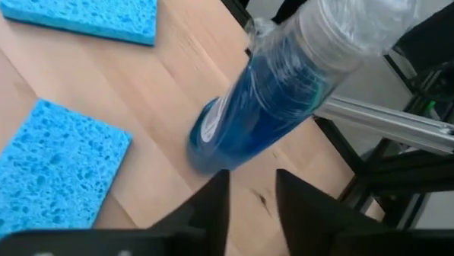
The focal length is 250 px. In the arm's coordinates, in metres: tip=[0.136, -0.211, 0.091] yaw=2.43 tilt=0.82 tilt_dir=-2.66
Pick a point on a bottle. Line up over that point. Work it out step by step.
Bottle: at (310, 52)
Spot straight below the gripper: (199, 209)
Gap right in the image ≈ 0.001 m
Gap up in the image ≈ 0.036 m
Image right, in the arm's axes = (cos(yaw), sin(yaw)) = (cos(2.43), sin(2.43)) = (-0.757, 0.653)
Image up, in the arm's axes = (-sin(yaw), cos(yaw)) = (-0.653, -0.757)
Move = gap right * image right + gap up * image up = 0.001 * (-0.757, 0.653) + 0.036 * (-0.653, -0.757) = (-0.024, -0.027) m
New position = tip + move = (0.136, -0.211) + (-0.024, -0.027) = (0.112, -0.238) m
Distance to move = sqrt((-0.024)^2 + (-0.027)^2) = 0.036 m
Lined up before moving (within 0.02 m)? 0.036 >= 0.02, so no
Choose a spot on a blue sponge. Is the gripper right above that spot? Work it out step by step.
Blue sponge: at (116, 19)
Spot straight below the gripper: (199, 209)
Gap right in the image ≈ -0.083 m
Gap up in the image ≈ 0.141 m
Image right, in the arm's axes = (cos(yaw), sin(yaw)) = (cos(2.43), sin(2.43)) = (-0.757, 0.653)
Image up, in the arm's axes = (-sin(yaw), cos(yaw)) = (-0.653, -0.757)
Move = gap right * image right + gap up * image up = -0.083 * (-0.757, 0.653) + 0.141 * (-0.653, -0.757) = (-0.029, -0.161) m
New position = tip + move = (0.136, -0.211) + (-0.029, -0.161) = (0.107, -0.372) m
Distance to move = sqrt((-0.029)^2 + (-0.161)^2) = 0.164 m
Lined up (within 0.02 m)? 0.164 >= 0.02, so no
